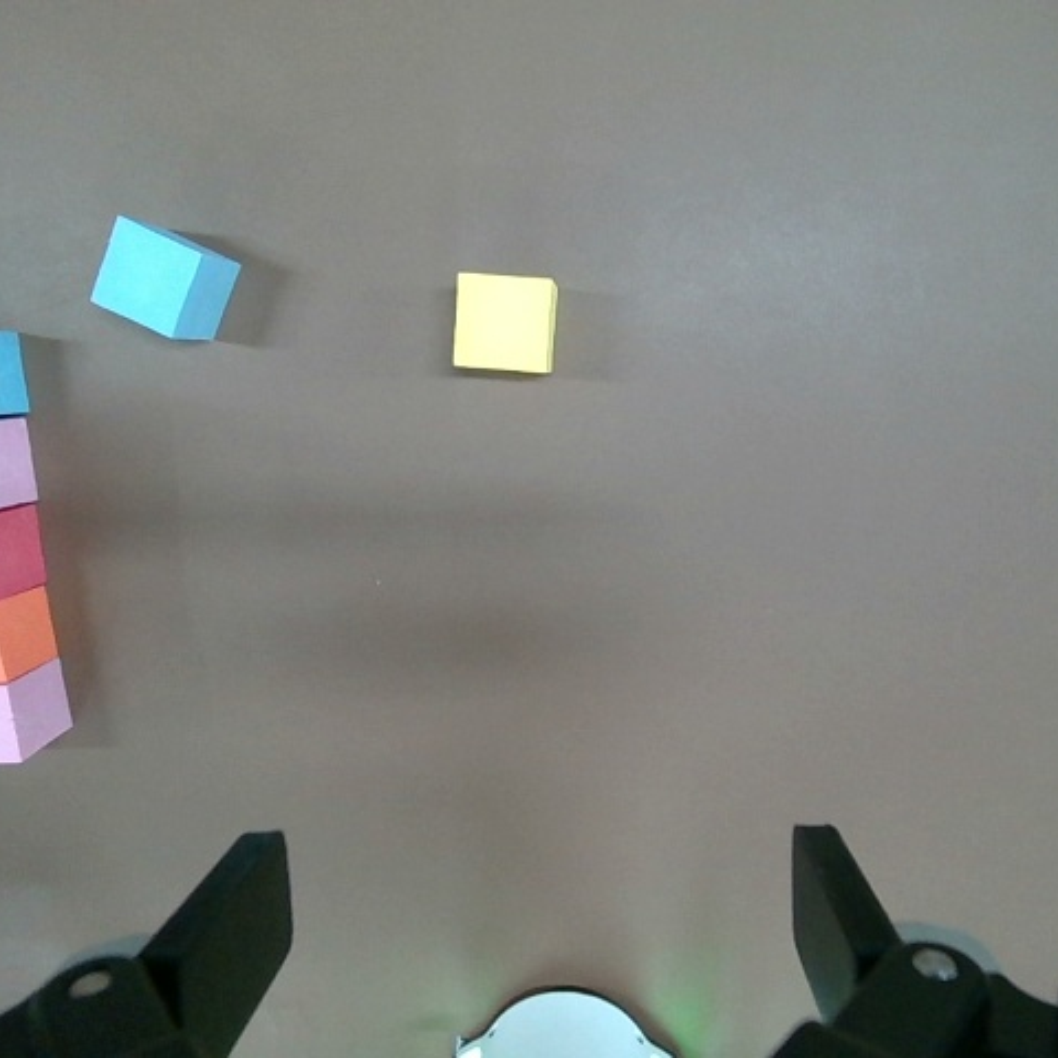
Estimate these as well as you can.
Input: Cropping away the half of the image with the blue block located at <168, 285>, which half would be kept, left or right?
Options: left | right
Output: right
Input: Which direction would be a mistaken instruction for sliding from the blue block located at <168, 285> over to the pink block located at <7, 721> in this image, right or left?
Options: left | right
Output: right
Input: If the left half of the photo were blacked out, could you still see the pink block located at <7, 721>?
Options: no | yes
Output: no
Input: Viewing this photo on a small screen that starts at the top and scrolls down, which of the yellow block located at <501, 309> or the pink block located at <7, 721> comes into view last?
Options: the yellow block | the pink block
Output: the pink block
